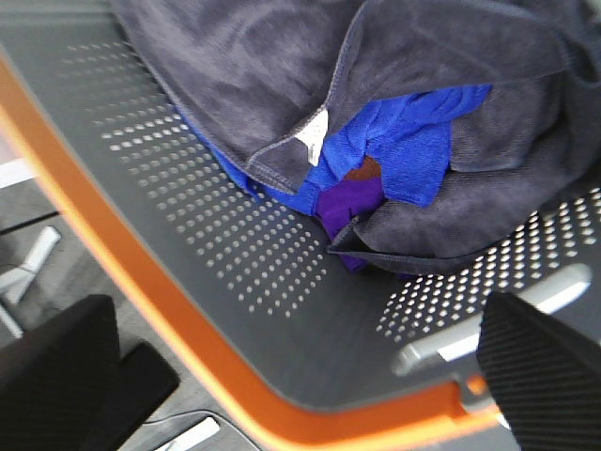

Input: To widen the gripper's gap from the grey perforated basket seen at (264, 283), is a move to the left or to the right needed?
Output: right
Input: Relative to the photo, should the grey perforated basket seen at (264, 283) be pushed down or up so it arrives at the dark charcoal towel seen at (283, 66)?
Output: up
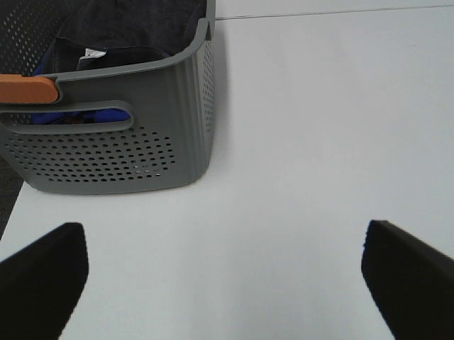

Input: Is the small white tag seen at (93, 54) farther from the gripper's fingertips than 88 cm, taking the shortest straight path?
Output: no
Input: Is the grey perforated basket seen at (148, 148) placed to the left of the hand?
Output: yes
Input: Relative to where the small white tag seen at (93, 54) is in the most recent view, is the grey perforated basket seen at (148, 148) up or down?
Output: down
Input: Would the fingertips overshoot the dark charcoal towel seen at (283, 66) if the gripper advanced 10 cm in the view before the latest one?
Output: no
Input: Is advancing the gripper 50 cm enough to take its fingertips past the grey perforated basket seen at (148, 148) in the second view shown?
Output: yes
